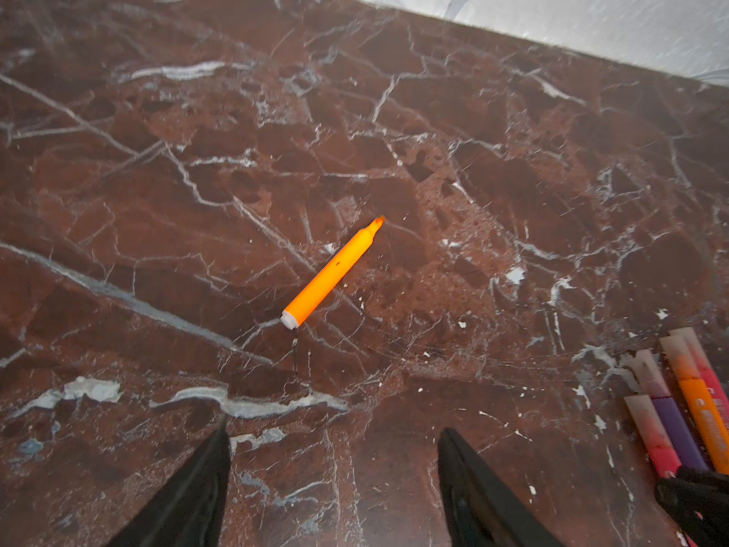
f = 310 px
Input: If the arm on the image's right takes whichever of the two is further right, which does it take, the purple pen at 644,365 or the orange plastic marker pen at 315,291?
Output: the purple pen
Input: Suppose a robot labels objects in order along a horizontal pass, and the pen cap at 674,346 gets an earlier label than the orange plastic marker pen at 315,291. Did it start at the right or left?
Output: right
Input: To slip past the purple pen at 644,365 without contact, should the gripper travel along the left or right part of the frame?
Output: left
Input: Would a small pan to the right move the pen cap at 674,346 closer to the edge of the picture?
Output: no
